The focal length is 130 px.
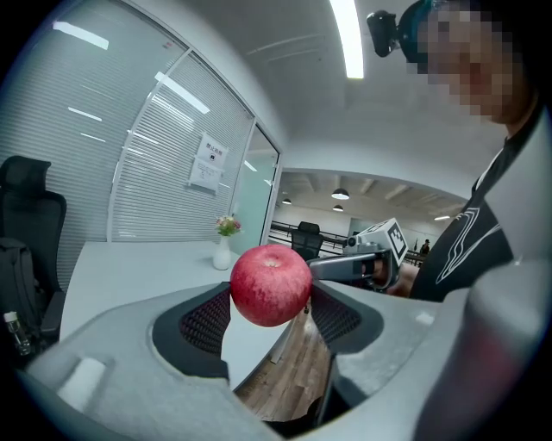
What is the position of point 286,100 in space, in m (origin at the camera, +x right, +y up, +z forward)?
(0.239, 2.467, 2.140)

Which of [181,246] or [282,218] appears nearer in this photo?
[181,246]

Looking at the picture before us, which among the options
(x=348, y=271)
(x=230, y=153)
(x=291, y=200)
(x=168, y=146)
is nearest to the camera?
(x=348, y=271)

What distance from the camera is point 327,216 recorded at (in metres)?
5.527

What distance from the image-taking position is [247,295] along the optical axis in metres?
0.077

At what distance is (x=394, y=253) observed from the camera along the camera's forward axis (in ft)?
0.493

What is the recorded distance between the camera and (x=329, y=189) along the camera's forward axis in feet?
17.861

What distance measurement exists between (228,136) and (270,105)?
1.149m

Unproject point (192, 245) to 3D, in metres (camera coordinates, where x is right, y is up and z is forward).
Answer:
(-0.683, -0.217, 0.964)

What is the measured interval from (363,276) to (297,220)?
5697 millimetres

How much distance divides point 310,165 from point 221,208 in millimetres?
1748

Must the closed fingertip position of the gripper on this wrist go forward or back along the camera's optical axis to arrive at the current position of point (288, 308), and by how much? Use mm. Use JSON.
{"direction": "back", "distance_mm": 33}

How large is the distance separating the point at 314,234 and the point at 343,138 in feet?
6.273

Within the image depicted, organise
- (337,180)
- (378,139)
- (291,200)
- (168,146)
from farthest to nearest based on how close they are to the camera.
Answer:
(291,200) > (337,180) > (378,139) > (168,146)

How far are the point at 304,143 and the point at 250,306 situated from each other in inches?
112.01

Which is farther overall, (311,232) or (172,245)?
(311,232)

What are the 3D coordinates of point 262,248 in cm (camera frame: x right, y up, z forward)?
(-1.0, -2.3, 10.0)

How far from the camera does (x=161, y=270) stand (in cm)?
48.8

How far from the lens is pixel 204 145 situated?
1014 millimetres

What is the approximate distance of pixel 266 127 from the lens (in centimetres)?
176.5

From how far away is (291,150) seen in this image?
2.457 meters

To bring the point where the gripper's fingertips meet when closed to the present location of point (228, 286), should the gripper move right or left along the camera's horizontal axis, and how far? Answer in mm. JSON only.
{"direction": "left", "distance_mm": 41}

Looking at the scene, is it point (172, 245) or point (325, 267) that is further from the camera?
point (172, 245)

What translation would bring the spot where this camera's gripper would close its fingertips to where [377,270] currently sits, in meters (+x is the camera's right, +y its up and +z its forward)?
(0.140, -0.021, 0.044)

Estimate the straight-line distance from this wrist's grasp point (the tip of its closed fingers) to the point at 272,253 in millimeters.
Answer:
31

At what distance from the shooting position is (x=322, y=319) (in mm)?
72

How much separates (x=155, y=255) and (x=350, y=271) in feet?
3.041
